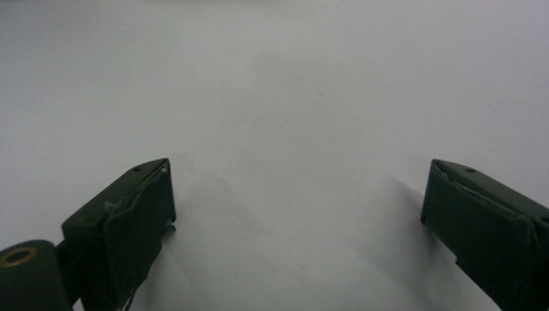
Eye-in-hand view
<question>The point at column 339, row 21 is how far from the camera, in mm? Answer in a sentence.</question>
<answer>The z-distance from the camera to the point at column 339, row 21 is 151 millimeters.</answer>
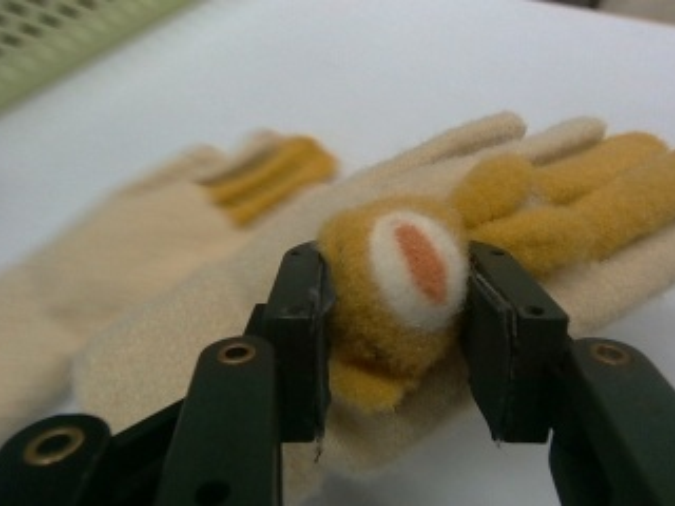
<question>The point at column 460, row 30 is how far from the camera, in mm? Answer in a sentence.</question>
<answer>The z-distance from the camera to the point at column 460, row 30 is 317 millimeters.</answer>
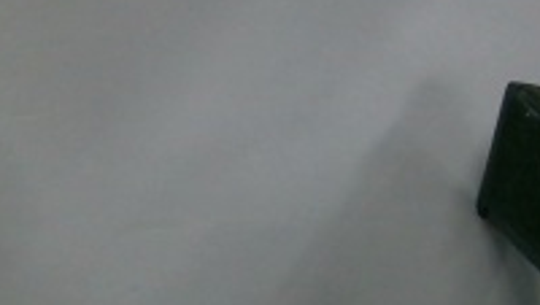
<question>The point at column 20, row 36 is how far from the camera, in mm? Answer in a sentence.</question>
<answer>The z-distance from the camera to the point at column 20, row 36 is 100 millimeters.</answer>
